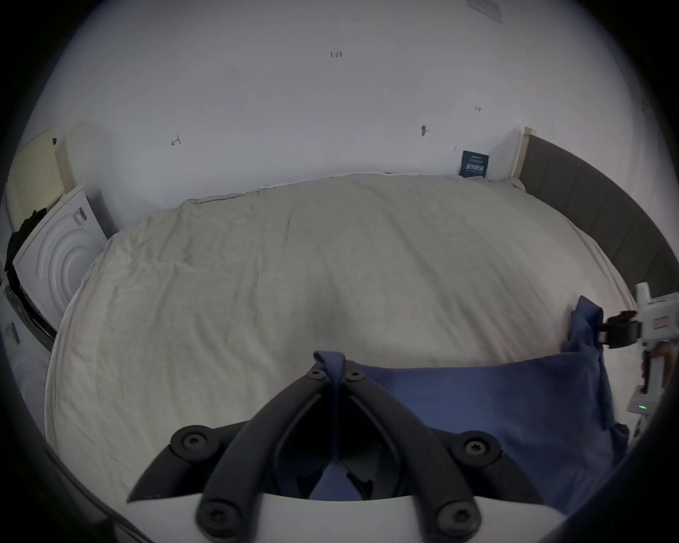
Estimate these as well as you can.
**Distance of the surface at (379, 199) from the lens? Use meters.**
around 0.511 m

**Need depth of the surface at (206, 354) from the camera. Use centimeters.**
around 21.3 cm

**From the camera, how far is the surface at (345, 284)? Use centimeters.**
around 29.6 cm

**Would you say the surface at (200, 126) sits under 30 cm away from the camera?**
no

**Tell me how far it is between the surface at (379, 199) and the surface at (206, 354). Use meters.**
around 0.510 m

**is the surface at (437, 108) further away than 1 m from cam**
no

